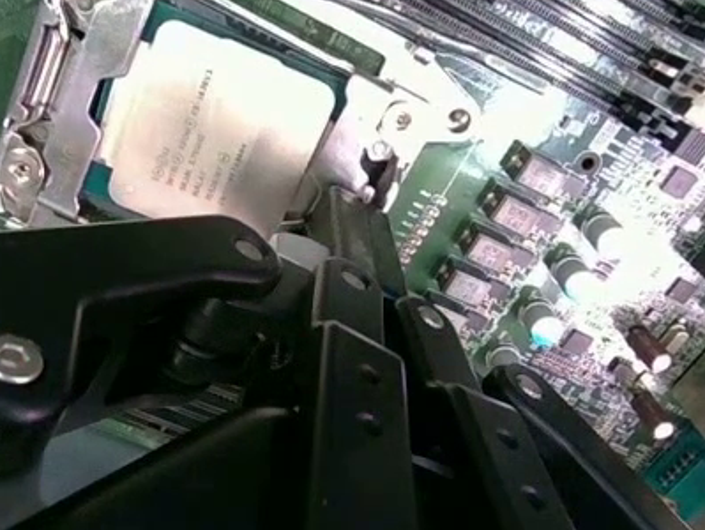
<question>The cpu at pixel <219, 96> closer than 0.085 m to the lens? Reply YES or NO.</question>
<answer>NO</answer>
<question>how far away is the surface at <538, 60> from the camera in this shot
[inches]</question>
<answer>about 5.9 in</answer>
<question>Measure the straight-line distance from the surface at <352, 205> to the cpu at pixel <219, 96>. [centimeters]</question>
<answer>about 3.5 cm</answer>
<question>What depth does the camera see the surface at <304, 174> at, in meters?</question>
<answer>about 0.151 m</answer>
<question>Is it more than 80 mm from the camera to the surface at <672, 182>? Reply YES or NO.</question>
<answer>YES</answer>
